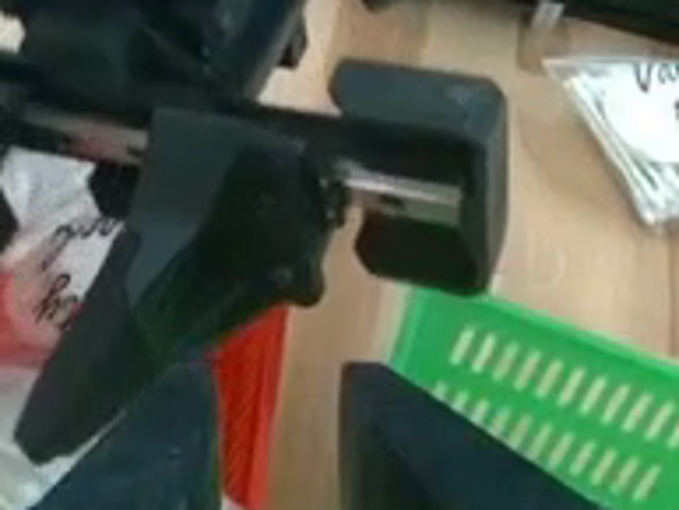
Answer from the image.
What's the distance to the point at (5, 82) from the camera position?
261 millimetres.
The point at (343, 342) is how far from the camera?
412 millimetres.
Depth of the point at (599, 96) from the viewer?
514 millimetres.
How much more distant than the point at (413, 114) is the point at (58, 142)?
48 millimetres.
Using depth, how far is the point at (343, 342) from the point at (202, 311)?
173 millimetres.
